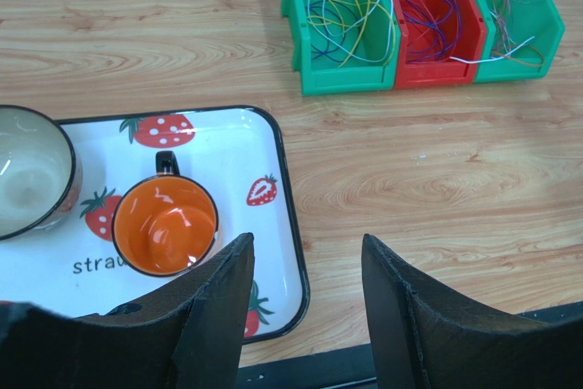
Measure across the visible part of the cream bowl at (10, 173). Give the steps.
Actual span ~ 12.0 cm
Opposite edges: (15, 107), (15, 235)
Span in the image = 235 - 107 = 128 px
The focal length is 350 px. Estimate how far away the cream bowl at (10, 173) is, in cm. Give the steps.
Distance = focal length * actual span / span in the image = 350 * 12.0 / 128 = 32.8 cm
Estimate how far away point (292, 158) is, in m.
0.433
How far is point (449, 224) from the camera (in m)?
0.442
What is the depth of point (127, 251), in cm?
30.1
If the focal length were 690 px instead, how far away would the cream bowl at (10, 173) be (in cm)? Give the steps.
Distance = focal length * actual span / span in the image = 690 * 12.0 / 128 = 64.7 cm
